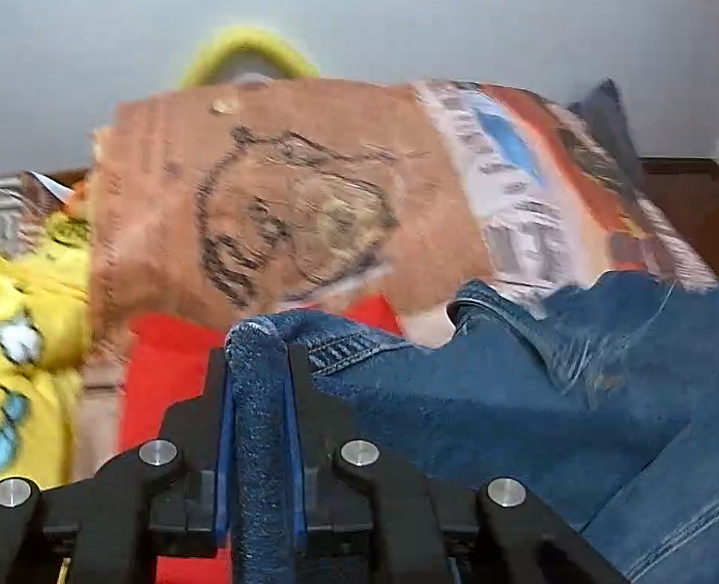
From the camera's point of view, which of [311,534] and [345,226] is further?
[345,226]

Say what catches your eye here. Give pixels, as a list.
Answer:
- blue denim jacket [607,400]

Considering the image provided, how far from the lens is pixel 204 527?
63mm

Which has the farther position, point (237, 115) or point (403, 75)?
point (403, 75)

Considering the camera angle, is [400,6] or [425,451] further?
[400,6]

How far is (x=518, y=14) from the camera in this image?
121.7 centimetres

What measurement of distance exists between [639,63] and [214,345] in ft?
5.795

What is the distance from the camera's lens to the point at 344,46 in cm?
121.4

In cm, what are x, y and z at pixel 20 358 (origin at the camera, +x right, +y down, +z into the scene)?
(-25.1, 5.8, 29.1)

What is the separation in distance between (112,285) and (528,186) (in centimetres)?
44.6

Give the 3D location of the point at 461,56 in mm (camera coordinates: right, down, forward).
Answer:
(336, -690, 1294)

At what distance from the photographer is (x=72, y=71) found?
1.070m

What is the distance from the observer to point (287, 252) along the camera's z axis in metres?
0.479

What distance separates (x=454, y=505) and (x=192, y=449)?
0.151 ft

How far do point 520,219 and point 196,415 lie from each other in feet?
1.486

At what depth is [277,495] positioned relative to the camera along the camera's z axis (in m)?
0.114

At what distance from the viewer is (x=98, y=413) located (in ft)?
1.173

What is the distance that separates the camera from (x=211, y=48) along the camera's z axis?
1.132m
